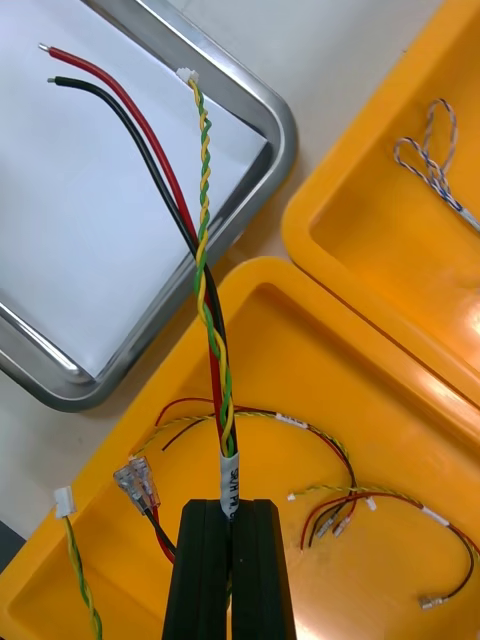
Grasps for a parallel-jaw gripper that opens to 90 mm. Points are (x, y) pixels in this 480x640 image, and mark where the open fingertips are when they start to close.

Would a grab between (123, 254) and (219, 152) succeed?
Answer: No

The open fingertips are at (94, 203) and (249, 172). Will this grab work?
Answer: No

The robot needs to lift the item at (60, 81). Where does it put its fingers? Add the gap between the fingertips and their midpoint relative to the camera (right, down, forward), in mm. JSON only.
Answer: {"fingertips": [[119, 148], [158, 106]], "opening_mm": 38, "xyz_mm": [-63, -130, 265]}

